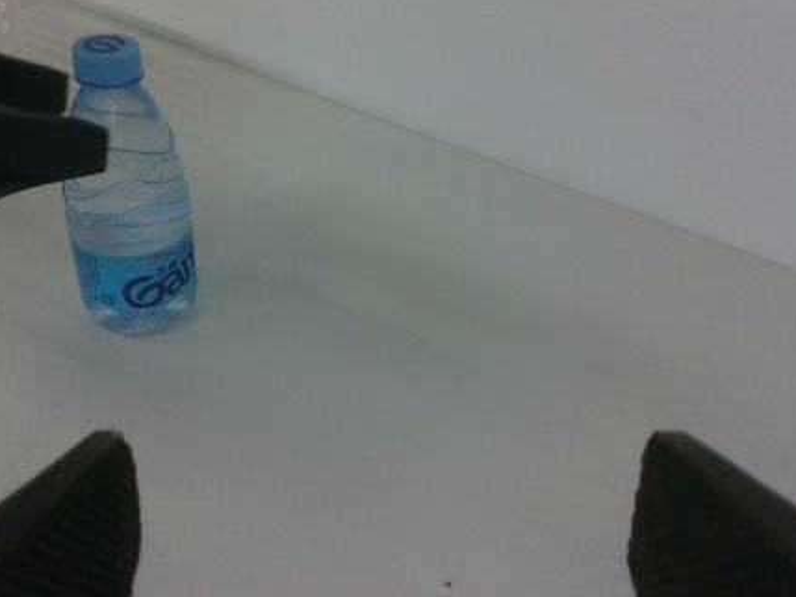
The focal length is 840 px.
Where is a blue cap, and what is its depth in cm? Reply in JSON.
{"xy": [106, 52], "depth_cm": 39.6}
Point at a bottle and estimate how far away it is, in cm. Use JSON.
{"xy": [127, 201], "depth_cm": 42.4}
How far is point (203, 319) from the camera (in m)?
0.52
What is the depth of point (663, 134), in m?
0.59
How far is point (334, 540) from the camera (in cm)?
40.0
